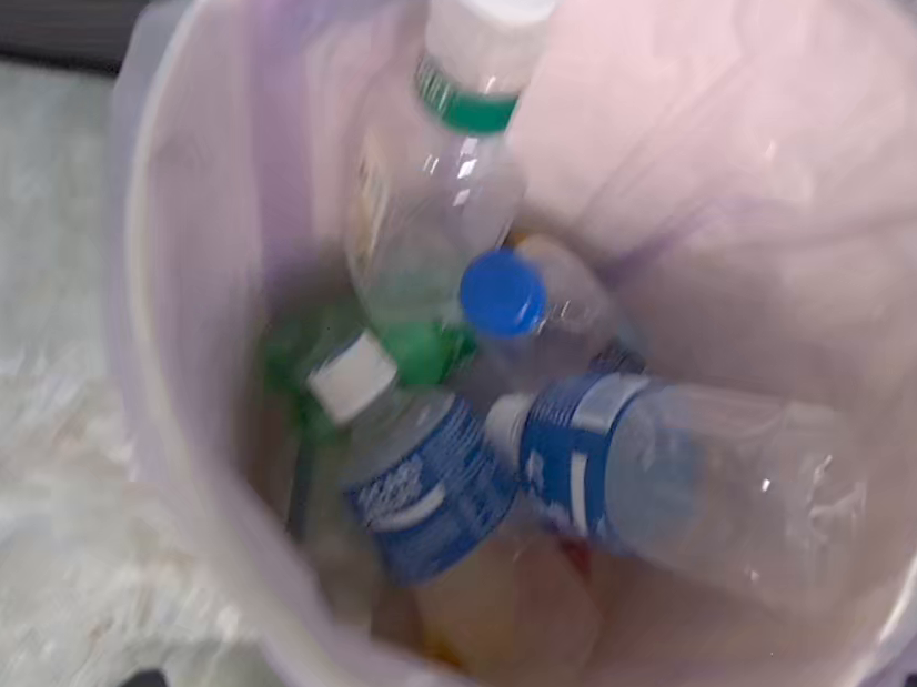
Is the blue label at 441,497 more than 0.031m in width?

yes

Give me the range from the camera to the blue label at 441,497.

About 0.294m.

